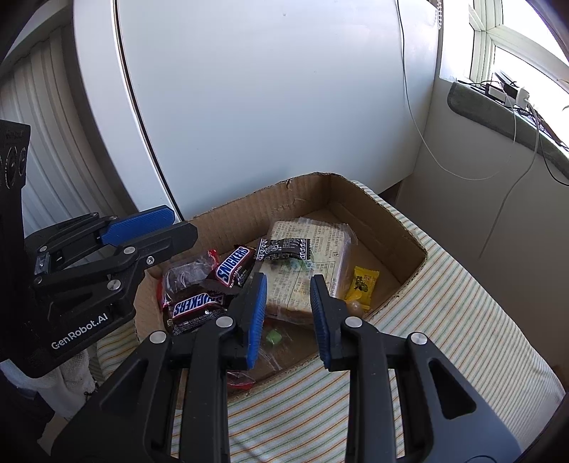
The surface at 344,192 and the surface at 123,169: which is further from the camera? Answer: the surface at 344,192
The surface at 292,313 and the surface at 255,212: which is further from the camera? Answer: the surface at 255,212
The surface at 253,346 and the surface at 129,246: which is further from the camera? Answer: the surface at 129,246
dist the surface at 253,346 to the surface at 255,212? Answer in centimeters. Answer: 19.1 cm
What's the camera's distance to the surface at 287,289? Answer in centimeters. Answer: 18.0 cm
